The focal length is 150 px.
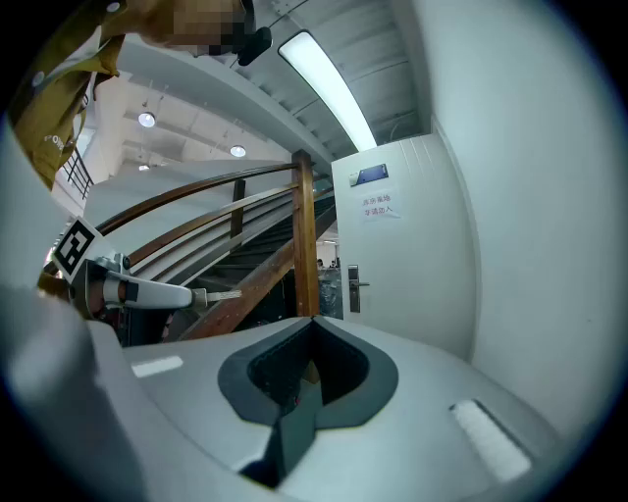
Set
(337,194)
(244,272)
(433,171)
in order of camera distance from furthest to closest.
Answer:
(244,272), (337,194), (433,171)

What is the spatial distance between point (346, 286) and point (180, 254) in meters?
2.039

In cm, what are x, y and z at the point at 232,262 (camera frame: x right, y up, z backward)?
(-106.1, -19.1, -176.7)

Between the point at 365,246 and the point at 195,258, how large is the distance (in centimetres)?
208.6

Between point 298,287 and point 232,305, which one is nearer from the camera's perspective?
point 232,305

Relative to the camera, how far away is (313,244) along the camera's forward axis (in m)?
1.320

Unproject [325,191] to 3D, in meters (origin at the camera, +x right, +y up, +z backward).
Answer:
(0.137, 0.693, -1.763)

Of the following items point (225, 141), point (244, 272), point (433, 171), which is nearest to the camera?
point (433, 171)

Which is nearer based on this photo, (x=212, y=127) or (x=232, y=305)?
(x=232, y=305)

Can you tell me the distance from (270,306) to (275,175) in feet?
8.120

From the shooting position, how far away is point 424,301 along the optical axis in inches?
28.90

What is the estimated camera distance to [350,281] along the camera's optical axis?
3.282 feet

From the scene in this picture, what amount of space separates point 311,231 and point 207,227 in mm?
1596

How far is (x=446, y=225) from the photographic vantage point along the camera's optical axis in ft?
2.251

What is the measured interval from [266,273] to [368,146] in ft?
4.696

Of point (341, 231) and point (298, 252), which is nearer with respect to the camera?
point (341, 231)

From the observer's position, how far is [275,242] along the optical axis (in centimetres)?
160.6

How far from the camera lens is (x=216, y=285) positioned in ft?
3.673

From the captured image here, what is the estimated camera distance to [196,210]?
170.0cm

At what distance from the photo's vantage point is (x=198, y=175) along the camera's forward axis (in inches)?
65.23

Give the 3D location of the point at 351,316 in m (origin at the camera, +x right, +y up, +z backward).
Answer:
(0.266, -0.488, -0.977)

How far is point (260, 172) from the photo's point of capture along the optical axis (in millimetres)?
968

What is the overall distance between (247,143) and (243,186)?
79.2cm
